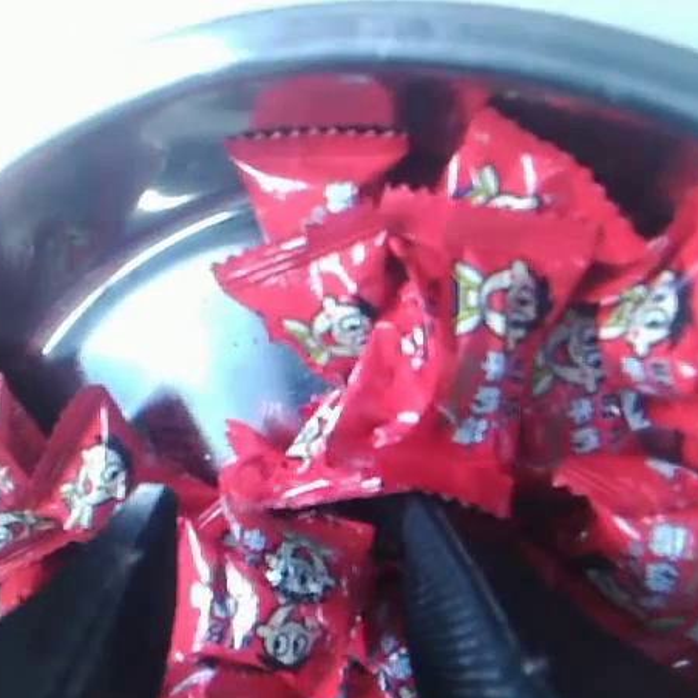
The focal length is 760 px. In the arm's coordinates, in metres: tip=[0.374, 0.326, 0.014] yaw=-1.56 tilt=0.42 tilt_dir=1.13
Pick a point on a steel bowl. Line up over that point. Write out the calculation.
Steel bowl: at (70, 246)
Going straight down, the gripper lands at: (319, 507)
Error right in the image ≈ -0.051 m
Error up in the image ≈ 0.044 m
Image right, in the arm's axes = (cos(yaw), sin(yaw)) = (cos(-1.56), sin(-1.56)) = (0.011, -1.000)
Image up, in the arm's axes = (-sin(yaw), cos(yaw)) = (1.000, 0.011)
Move = error right × image right + error up × image up = -0.051 × (0.011, -1.000) + 0.044 × (1.000, 0.011) = (0.043, 0.051) m
New position = tip + move = (0.374, 0.326) + (0.043, 0.051) = (0.417, 0.377) m
Distance to move = √(0.043² + 0.051²) = 0.067 m
Lined up to begin with (within 0.02 m)? 0.067 ≥ 0.02, so no
